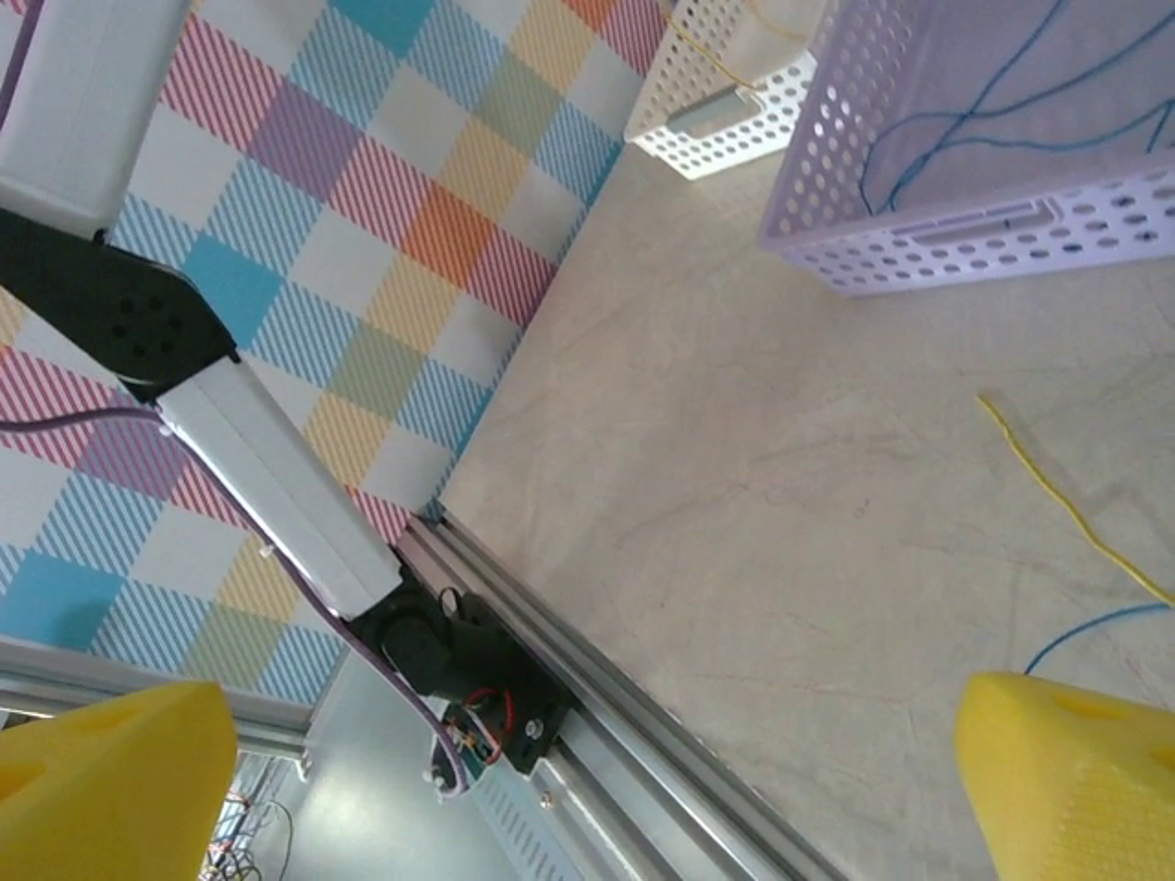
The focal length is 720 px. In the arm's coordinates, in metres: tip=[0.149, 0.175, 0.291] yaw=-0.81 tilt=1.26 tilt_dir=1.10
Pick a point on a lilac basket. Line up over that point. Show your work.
Lilac basket: at (988, 211)
Where the gripper would land: right of the image
Gap right in the image ≈ 0.056 m, after correcting for the viewing angle (in raw pixels, the point is left of the landing spot)
Gap up in the image ≈ 0.259 m
Image right, in the arm's axes = (cos(yaw), sin(yaw)) = (cos(-0.81), sin(-0.81)) = (0.689, -0.724)
Image up, in the arm's axes = (-sin(yaw), cos(yaw)) = (0.724, 0.689)
Move = gap right * image right + gap up * image up = 0.056 * (0.689, -0.724) + 0.259 * (0.724, 0.689) = (0.226, 0.138) m
Target = tip + move = (0.149, 0.175) + (0.226, 0.138) = (0.375, 0.313) m
Length of the move = sqrt(0.226^2 + 0.138^2) = 0.265 m
Already lined up (within 0.02 m)? 0.265 >= 0.02, so no
